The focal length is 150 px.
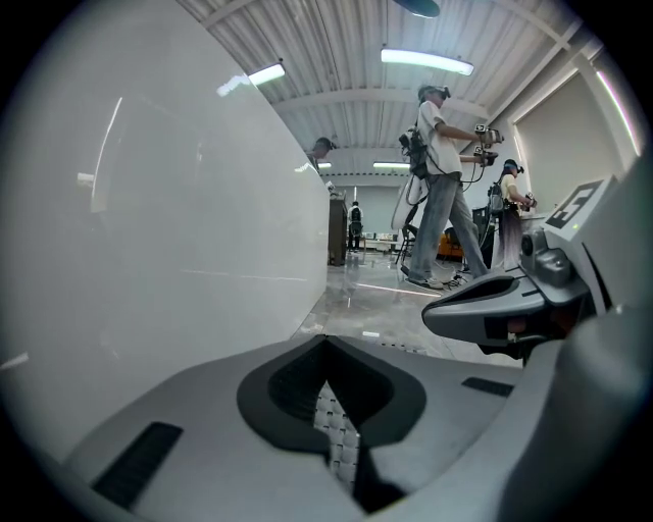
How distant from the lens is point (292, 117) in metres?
2.558

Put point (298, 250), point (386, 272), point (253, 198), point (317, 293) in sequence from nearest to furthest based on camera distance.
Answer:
point (253, 198) → point (298, 250) → point (317, 293) → point (386, 272)

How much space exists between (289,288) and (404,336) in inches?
15.58

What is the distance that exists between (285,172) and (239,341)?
1.171 feet

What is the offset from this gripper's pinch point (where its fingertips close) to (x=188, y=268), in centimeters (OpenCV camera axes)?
(-15.7, -4.4, 2.5)

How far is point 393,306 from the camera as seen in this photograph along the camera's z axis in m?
0.684

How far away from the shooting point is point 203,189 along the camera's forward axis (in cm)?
14.2

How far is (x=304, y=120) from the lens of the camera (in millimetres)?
2675

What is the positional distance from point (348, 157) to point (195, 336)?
5.331 m

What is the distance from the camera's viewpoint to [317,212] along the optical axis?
62.7 centimetres

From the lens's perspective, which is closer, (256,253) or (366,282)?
(256,253)

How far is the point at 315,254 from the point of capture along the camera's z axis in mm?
640

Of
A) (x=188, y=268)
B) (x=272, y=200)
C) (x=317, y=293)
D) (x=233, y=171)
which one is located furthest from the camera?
(x=317, y=293)

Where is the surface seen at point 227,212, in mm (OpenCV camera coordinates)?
(-133, -64, 184)

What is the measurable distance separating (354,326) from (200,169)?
1.839ft

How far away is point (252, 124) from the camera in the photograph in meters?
0.191

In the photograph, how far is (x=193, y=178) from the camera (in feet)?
0.413

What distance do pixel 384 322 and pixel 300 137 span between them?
174.86 inches

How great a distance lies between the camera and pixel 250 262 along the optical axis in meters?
0.243

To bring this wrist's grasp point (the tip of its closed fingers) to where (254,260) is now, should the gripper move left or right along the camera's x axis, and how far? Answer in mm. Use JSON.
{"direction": "left", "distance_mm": 132}

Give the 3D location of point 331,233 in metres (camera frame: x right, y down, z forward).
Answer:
(0.060, -0.288, 1.702)

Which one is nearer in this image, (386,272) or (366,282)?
(366,282)

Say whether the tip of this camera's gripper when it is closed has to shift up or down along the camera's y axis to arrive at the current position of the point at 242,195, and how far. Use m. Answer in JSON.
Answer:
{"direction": "up", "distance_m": 0.151}

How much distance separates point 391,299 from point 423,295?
260 mm

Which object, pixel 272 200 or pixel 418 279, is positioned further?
pixel 418 279

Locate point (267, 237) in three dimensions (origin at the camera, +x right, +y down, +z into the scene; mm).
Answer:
(-113, -45, 290)

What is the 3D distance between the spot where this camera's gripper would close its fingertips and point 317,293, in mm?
617
